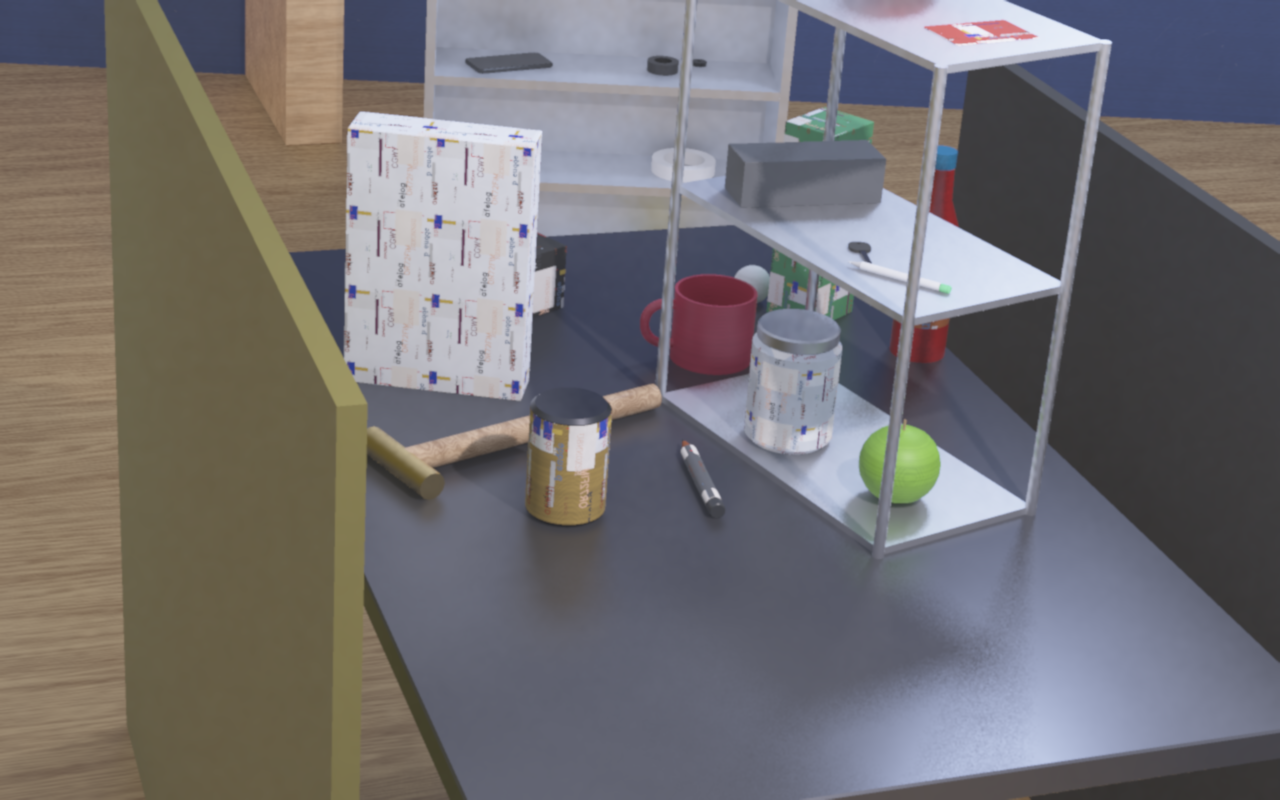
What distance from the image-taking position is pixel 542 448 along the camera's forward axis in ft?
6.925

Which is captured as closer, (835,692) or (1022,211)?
(835,692)

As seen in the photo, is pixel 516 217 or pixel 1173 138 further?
pixel 1173 138

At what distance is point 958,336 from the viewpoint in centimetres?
296.7

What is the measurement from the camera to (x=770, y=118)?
13.789 feet

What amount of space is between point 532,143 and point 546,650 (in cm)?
55.5

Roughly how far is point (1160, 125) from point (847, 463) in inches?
128.36

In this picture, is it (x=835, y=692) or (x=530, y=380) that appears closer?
(x=835, y=692)

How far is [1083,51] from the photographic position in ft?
6.623

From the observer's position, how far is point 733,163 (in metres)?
2.260

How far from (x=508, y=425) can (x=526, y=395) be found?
0.409 feet

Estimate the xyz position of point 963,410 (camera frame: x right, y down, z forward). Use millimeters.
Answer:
(334, 11, 2424)

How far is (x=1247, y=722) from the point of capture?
1922 mm

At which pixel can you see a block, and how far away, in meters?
[804,173], 2.248 meters

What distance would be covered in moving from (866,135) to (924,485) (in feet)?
1.674

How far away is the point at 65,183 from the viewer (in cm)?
452.5

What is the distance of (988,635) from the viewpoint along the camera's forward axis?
201.9cm

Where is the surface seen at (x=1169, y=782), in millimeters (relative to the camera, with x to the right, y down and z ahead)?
(580, 419, 2571)

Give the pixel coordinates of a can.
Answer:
[568,456]
